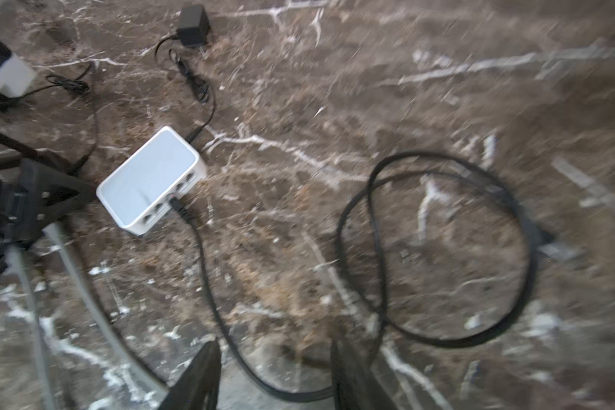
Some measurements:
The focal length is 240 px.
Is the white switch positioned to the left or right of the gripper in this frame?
left
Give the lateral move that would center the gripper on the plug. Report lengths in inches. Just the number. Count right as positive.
-4.0
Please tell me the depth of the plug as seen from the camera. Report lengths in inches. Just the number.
9.8
